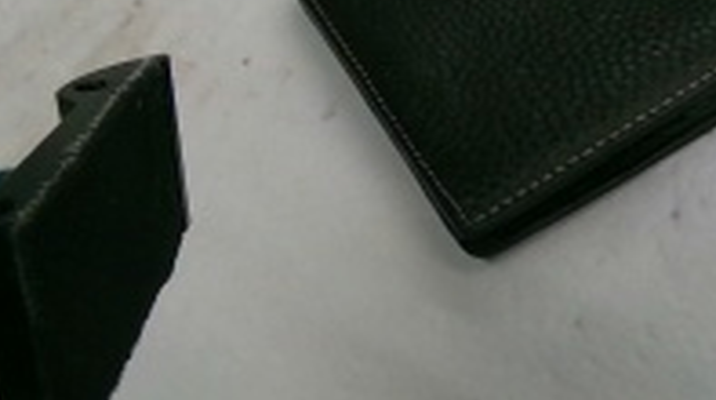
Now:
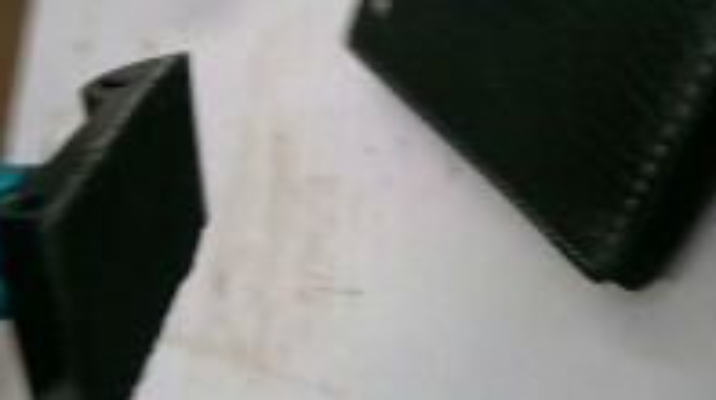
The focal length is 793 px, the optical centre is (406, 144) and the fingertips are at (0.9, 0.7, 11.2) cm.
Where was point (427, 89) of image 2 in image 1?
[367, 44]
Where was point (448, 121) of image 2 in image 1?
[377, 78]
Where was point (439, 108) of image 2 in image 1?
[373, 64]
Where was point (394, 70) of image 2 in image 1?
[334, 14]
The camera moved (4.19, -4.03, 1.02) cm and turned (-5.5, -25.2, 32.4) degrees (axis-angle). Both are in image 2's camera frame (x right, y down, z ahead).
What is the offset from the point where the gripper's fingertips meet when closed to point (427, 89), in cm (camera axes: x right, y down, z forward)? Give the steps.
Same point in image 1: (367, 44)
Lens distortion: small
Corrected for the turn = (367, 44) rotated by (5.5, 25.2, -32.4) degrees = (638, -103)
Shift in x = 638 - 427 = 211 px
Pixels from centre = 638 - 406 = 232 px
Depth = (focal length * move right - pixels from centre * move ahead) / shift = (793 * 4.19 - 232 * 1.02) / 211 = (3322.67 - 236.64) / 211 = 3086.03 / 211 = 14.6 cm
Right of the camera = (x - centre x) * depth / focal length = (427 - 406) * 14.6 / 793 = 0.4 cm
Down from the camera = (y - centre y) * depth / focal length = (89 - 144) * 14.6 / 793 = -1.0 cm
From the fingertips = (right, down, depth) - fingertips = (0.4, -1.0, 14.6) - (0.9, 0.7, 11.2) = (-0.5, -1.7, 3.4) cm
Is that point where the fingertips would close? no
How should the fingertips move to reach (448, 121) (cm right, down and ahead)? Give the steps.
Same point in image 1: (377, 78)
Lens distortion: small
Corrected for the turn = (377, 78) rotated by (5.5, 25.2, -32.4) degrees = (668, -79)
Shift in x = 668 - 448 = 220 px
Pixels from centre = 668 - 406 = 262 px
Depth = (focal length * move right - pixels from centre * move ahead) / shift = (793 * 4.19 - 262 * 1.02) / 220 = (3322.67 - 267.24) / 220 = 3055.43 / 220 = 13.9 cm
Right of the camera = (x - centre x) * depth / focal length = (448 - 406) * 13.9 / 793 = 0.7 cm
Down from the camera = (y - centre y) * depth / focal length = (121 - 144) * 13.9 / 793 = -0.4 cm
From the fingertips = (right, down, depth) - fingertips = (0.7, -0.4, 13.9) - (0.9, 0.7, 11.2) = (-0.2, -1.1, 2.7) cm
Is that point where the fingertips would close? no
